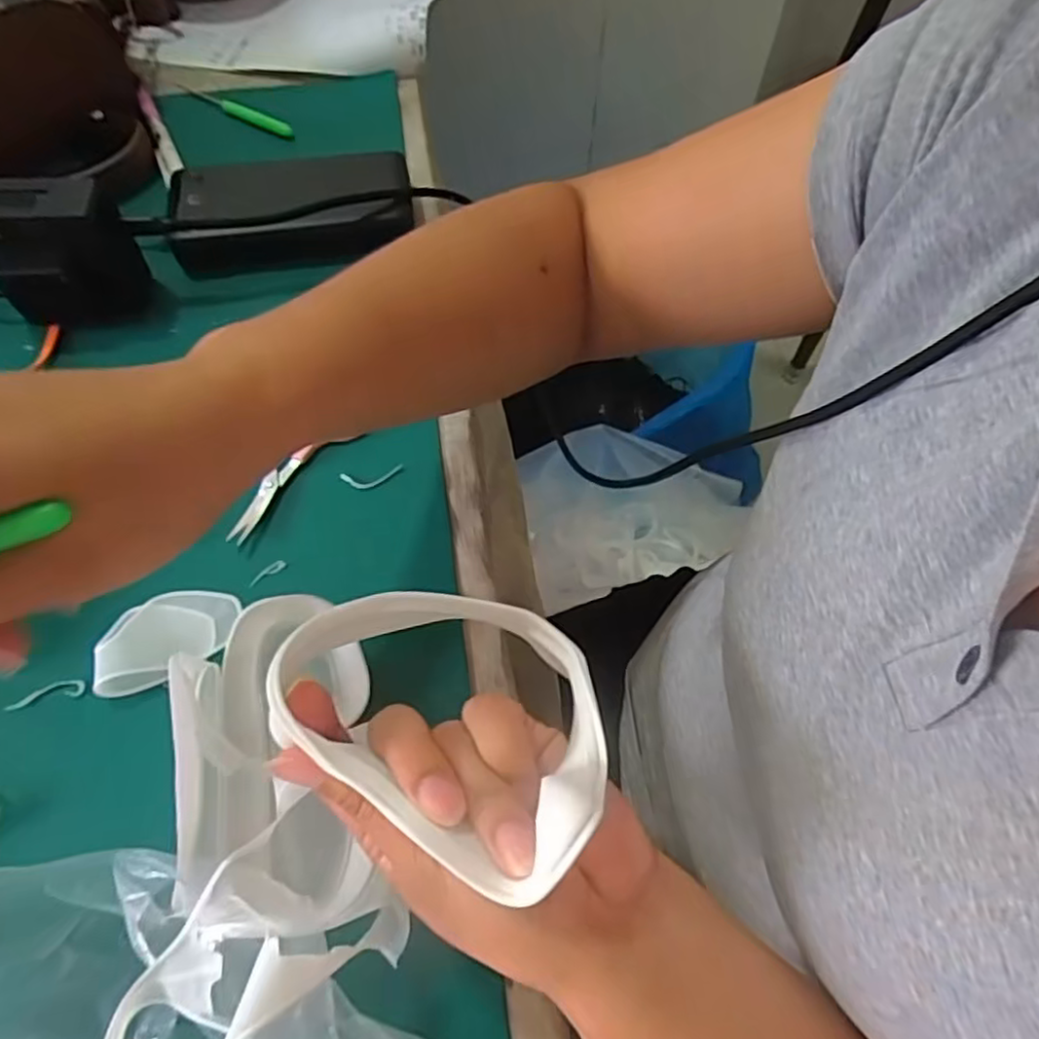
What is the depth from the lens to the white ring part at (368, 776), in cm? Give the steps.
Edges: (295, 628), (586, 845)
Physical size across the line of sight ≈ 12.2 cm
Size in pixels = √((586 - 295)² + (845 - 628)²) = 363 px
Focal length ≈ 680 px
Depth = focal length × physical size / size in pixels = 680 × 12.2 / 363 = 22.9 cm
